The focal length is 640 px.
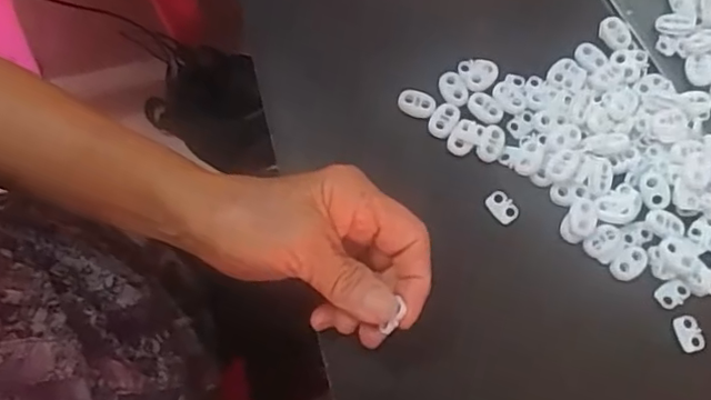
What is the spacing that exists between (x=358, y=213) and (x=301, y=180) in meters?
0.031

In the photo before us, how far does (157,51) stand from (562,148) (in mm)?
1005

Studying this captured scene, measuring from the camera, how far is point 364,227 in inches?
11.92

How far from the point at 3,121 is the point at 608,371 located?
377 mm

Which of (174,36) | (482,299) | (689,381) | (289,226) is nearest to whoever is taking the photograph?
(289,226)

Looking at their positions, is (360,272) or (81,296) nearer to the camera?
(360,272)

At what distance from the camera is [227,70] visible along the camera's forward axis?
1.173 metres

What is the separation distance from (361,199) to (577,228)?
0.433ft

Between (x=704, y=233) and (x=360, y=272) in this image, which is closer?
(x=360, y=272)

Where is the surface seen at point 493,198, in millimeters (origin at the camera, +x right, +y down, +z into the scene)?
(79, -1, 368)

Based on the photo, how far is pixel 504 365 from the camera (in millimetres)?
404

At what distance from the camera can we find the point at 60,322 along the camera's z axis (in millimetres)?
338

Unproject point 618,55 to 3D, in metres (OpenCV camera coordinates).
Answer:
(0.161, -0.089, 0.392)

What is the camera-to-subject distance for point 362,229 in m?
0.304

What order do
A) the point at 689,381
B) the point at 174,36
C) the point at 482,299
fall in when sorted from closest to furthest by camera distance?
the point at 689,381, the point at 482,299, the point at 174,36

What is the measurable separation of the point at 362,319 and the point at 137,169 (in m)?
0.136

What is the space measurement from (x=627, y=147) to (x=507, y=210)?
0.263 ft

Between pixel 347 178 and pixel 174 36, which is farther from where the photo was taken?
pixel 174 36

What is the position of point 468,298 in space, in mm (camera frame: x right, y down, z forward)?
(70, 61, 397)

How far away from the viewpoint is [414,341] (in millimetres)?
425

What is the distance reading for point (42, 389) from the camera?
30.7cm

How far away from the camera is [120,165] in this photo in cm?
33.0

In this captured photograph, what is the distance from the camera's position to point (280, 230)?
0.293m
